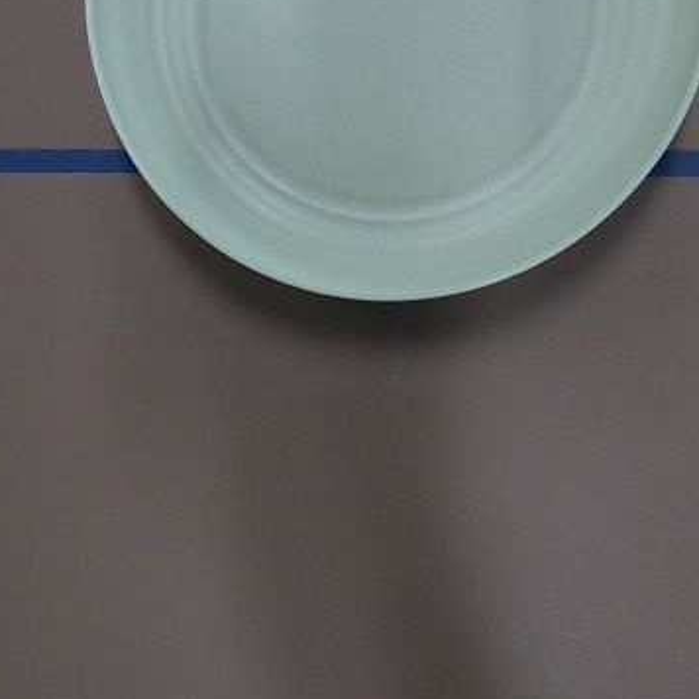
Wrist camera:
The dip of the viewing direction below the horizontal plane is 82 deg.
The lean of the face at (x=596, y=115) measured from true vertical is 65 deg.
